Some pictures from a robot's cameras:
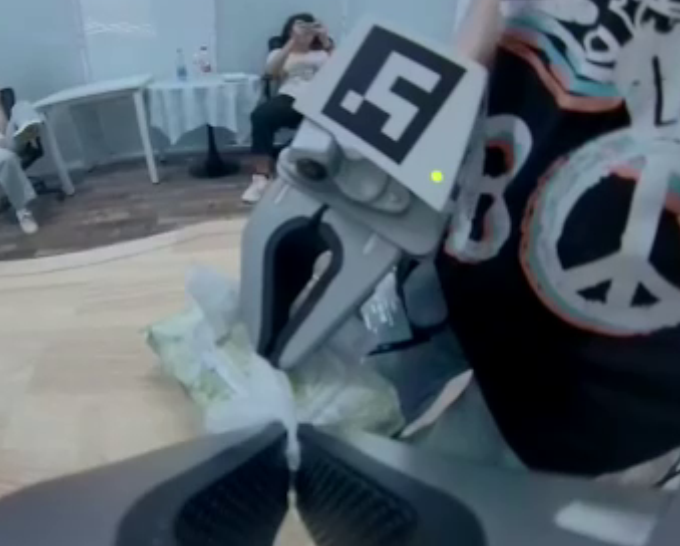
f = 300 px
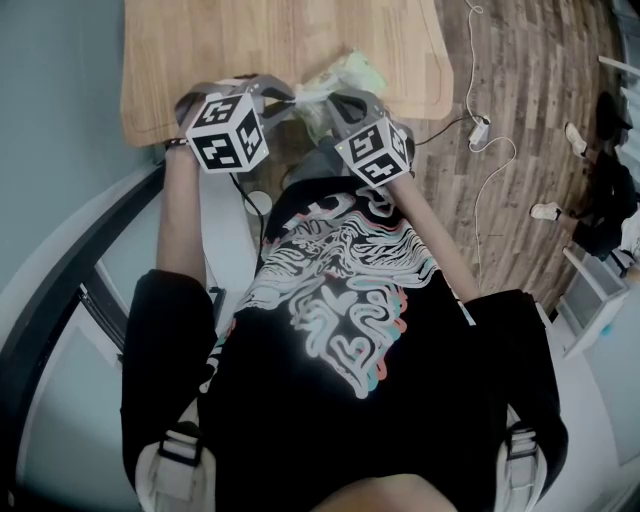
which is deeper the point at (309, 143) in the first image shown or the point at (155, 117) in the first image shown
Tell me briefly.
Probably the point at (155, 117) in the first image shown.

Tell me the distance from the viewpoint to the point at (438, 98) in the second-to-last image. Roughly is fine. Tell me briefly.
Depth: 11 cm.

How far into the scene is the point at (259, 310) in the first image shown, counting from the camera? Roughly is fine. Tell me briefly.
17 cm, roughly.

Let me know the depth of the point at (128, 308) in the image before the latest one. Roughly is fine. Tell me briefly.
27 cm or so.

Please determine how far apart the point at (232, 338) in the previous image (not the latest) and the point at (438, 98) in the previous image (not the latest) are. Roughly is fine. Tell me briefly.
Best guess: 17 cm.

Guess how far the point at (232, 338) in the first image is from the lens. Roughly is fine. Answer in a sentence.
It's about 18 cm away.

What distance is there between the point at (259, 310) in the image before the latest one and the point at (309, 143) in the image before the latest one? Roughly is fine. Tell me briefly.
Just about 10 cm.

